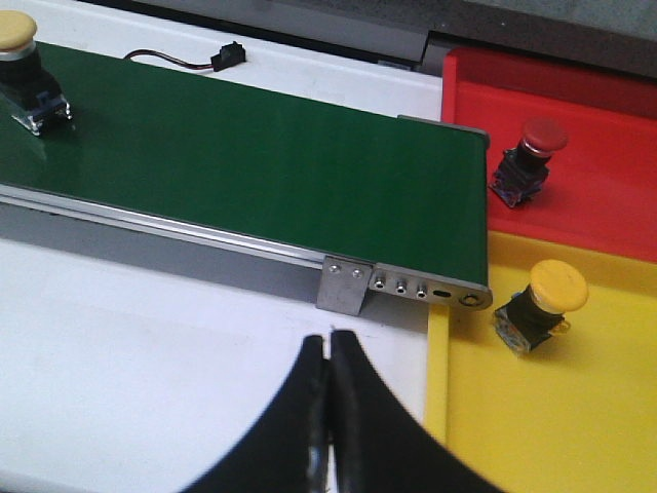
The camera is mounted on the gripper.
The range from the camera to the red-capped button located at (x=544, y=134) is 41.5 centimeters.
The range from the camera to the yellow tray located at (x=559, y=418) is 35.3 centimeters.
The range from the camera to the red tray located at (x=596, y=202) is 47.9 centimeters.
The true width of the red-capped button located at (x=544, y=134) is 3.6 centimeters.
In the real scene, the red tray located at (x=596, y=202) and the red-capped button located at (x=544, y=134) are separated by 11.3 centimeters, point to point.
